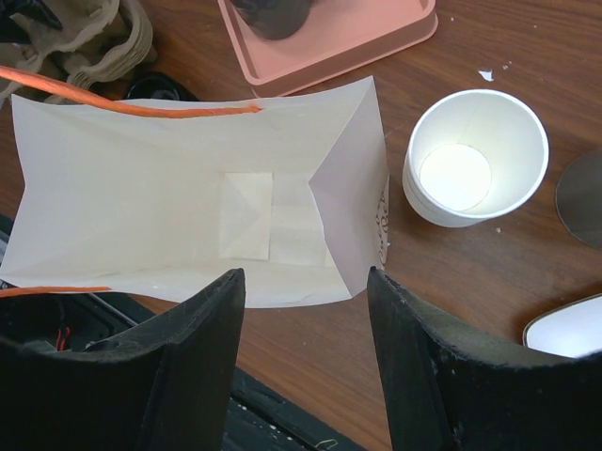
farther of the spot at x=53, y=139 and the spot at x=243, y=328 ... the spot at x=243, y=328
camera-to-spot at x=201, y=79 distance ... 493 millimeters
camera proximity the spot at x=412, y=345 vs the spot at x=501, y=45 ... the spot at x=412, y=345
